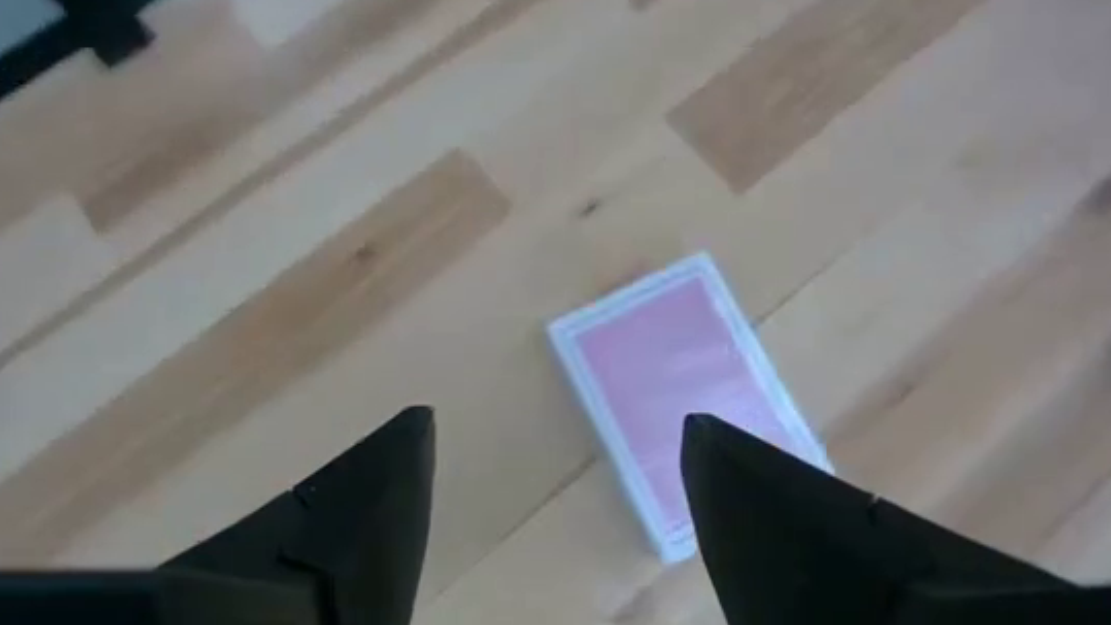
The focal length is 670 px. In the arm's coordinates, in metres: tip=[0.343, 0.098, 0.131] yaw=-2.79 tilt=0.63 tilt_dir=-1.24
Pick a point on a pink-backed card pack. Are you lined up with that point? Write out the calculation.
Pink-backed card pack: pixel (658, 349)
Going straight down, the gripper lands at: (519, 475)
Offset right in the image ≈ 0.054 m
Offset up in the image ≈ 0.048 m
Image right, in the arm's axes = (cos(yaw), sin(yaw)) = (cos(-2.79), sin(-2.79)) = (-0.939, -0.344)
Image up, in the arm's axes = (-sin(yaw), cos(yaw)) = (0.344, -0.939)
Move = offset right × image right + offset up × image up = 0.054 × (-0.939, -0.344) + 0.048 × (0.344, -0.939) = (-0.034, -0.064) m
New position = tip + move = (0.343, 0.098) + (-0.034, -0.064) = (0.309, 0.034) m
Length of the move = √((-0.034)² + (-0.064)²) = 0.072 m
Lined up (within 0.02 m)? 0.072 ≥ 0.02, so no
